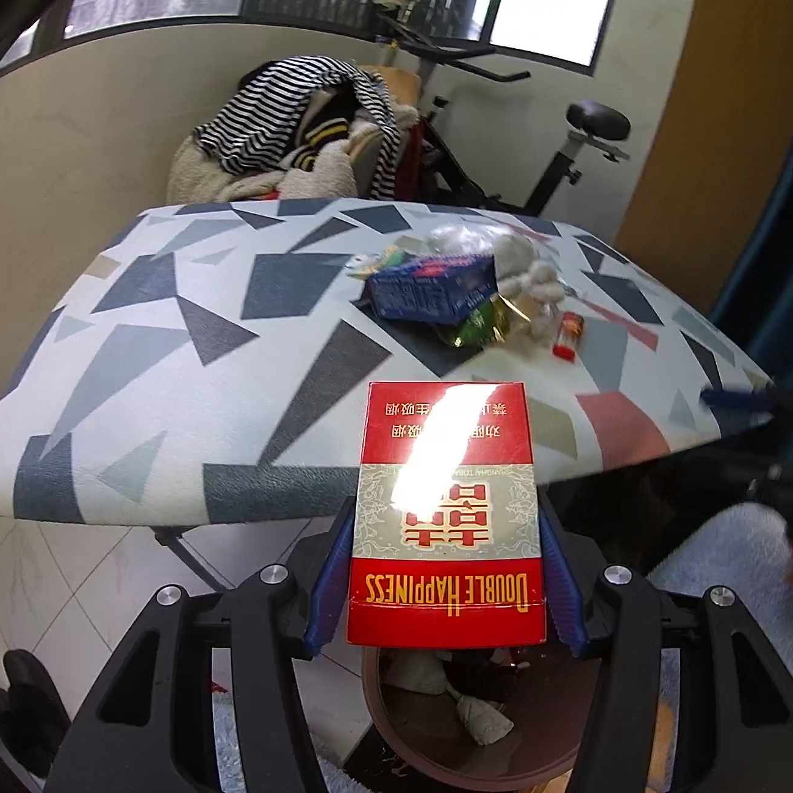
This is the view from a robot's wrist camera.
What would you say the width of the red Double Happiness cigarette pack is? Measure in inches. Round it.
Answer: 2 inches
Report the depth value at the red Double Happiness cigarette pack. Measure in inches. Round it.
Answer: 4 inches
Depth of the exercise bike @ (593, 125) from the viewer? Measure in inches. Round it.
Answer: 31 inches
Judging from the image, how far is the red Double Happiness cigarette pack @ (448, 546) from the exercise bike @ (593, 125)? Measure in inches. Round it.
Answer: 45 inches
